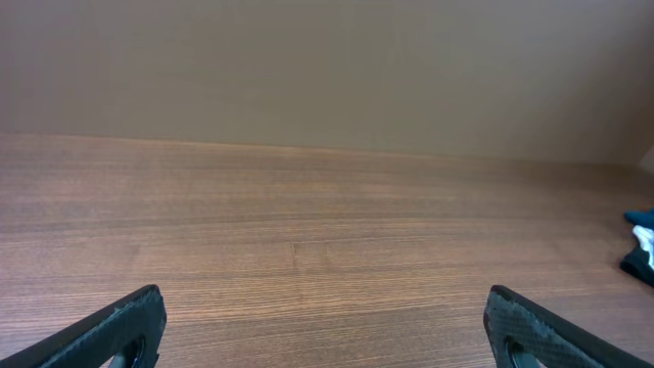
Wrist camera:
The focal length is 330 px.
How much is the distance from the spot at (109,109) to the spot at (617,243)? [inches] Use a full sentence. A straight line from the spot at (109,109) to the spot at (617,243) would be 32.6 inches long.
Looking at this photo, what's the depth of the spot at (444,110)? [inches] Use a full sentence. In this image, the depth of the spot at (444,110) is roughly 26.0 inches.
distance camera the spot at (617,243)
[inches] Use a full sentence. The spot at (617,243) sits 19.8 inches from the camera.
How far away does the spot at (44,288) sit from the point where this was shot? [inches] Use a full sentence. The camera is separated from the spot at (44,288) by 11.3 inches.
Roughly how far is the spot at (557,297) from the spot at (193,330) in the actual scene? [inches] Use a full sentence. A string stretched from the spot at (557,297) to the spot at (193,330) would measure 15.3 inches.
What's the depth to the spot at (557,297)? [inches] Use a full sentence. The spot at (557,297) sits 14.8 inches from the camera.
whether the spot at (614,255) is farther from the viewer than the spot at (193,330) Yes
